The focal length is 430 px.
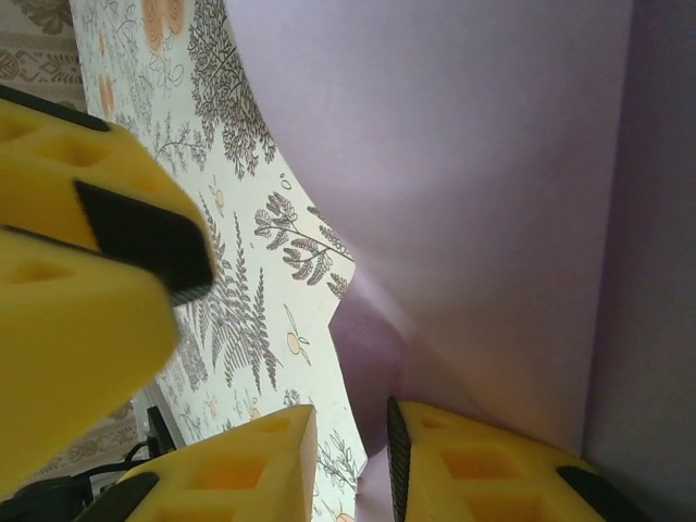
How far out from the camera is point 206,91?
0.565ft

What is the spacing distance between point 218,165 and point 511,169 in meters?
0.138

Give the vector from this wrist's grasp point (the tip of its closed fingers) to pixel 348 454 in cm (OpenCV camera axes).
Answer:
(-0.2, 2.3, 3.6)

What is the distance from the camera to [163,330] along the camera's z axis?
61 mm

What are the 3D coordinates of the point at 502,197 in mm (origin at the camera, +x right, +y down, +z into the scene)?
(25, -10, 69)

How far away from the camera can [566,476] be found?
0.060 m

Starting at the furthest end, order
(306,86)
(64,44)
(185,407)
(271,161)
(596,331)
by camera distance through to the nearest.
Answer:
(64,44) > (185,407) > (271,161) > (306,86) > (596,331)

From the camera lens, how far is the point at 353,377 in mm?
114

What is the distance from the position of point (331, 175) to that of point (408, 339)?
1.79 inches

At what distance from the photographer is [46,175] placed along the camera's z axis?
6.5 centimetres

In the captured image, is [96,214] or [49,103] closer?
[96,214]

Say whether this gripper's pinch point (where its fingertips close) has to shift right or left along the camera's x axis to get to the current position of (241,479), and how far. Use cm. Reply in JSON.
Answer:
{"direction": "left", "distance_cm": 1.9}

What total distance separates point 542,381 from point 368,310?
4.5 cm

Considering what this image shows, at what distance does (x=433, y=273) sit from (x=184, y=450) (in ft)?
0.178

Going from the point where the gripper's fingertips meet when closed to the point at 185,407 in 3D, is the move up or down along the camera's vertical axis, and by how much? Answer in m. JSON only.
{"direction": "down", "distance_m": 0.080}

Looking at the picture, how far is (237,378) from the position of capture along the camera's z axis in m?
0.206

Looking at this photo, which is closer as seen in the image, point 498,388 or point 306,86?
point 498,388

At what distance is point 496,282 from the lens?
73 mm

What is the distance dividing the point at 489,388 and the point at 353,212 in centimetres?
4.9

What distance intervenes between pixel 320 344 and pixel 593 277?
87mm

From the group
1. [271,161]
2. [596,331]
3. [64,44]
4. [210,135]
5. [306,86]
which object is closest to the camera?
[596,331]

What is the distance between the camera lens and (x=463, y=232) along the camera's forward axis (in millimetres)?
76

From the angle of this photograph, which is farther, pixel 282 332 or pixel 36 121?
pixel 282 332

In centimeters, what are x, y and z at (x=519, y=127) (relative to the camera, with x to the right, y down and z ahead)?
(2.5, -2.0, 6.4)

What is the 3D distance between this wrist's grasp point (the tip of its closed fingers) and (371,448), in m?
0.028

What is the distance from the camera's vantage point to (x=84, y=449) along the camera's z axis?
0.646 metres

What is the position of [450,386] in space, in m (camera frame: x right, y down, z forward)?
(0.020, 0.026, 0.086)
